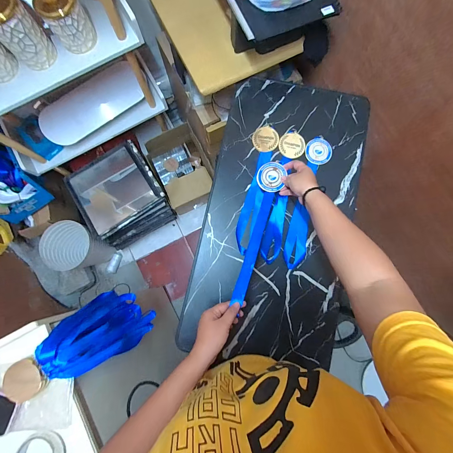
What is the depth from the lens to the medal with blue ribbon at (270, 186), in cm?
56.5
